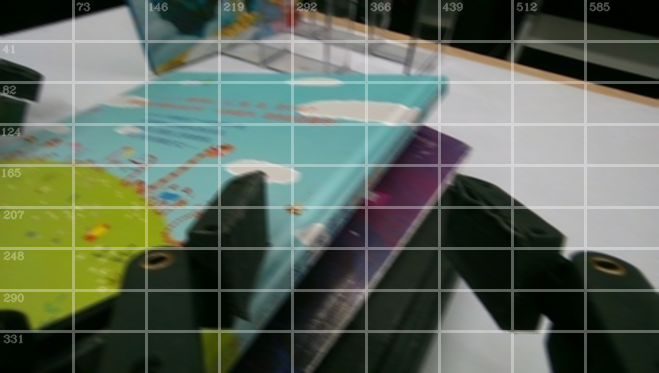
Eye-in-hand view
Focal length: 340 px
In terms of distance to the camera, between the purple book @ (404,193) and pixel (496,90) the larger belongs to pixel (496,90).
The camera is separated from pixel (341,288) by 0.133 metres.
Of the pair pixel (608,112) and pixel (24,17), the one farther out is pixel (24,17).
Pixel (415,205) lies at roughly 0.167 metres from the camera.
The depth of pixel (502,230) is 0.073 metres.
